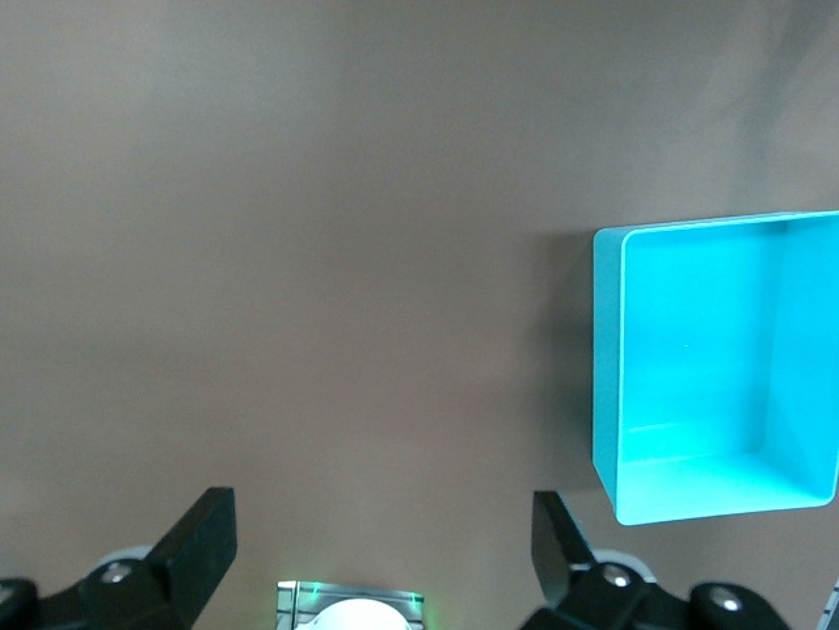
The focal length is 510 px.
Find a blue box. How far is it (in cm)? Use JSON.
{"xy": [717, 309], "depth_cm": 59.0}
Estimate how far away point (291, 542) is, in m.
0.657
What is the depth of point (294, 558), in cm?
66.5
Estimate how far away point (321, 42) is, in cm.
51.0
